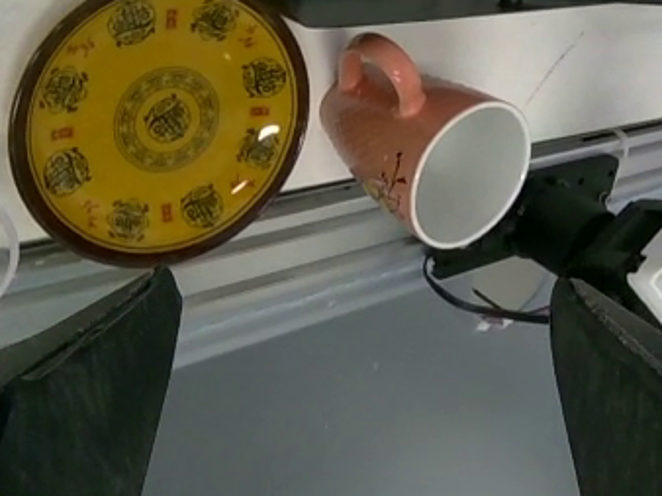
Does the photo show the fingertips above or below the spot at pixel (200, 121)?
Below.
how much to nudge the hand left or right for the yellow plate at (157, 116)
Left by 11.2 centimeters.
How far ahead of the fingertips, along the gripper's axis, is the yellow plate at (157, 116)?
18.8 centimeters.
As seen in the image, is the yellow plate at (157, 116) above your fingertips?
Yes.
